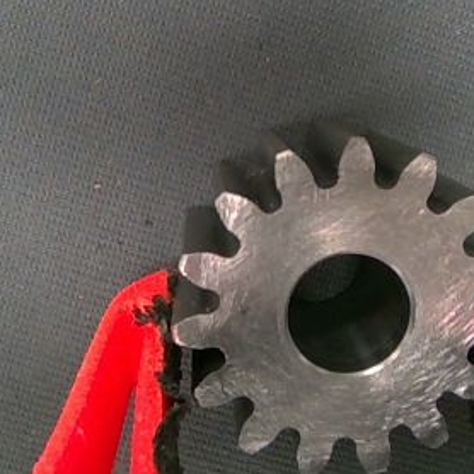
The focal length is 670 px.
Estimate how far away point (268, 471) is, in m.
0.106
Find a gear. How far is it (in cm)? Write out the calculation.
Pixel: (355, 364)
Edge pixels: (198, 251), (468, 352)
Apparent size = √((468 − 198)² + (352 − 251)²) = 288 px
Physical size ≈ 3.5 cm
Distance from the camera = focal length × physical size / apparent size = 670 × 3.5 / 288 = 8.1 cm
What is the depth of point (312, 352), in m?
0.084
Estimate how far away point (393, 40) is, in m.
0.100
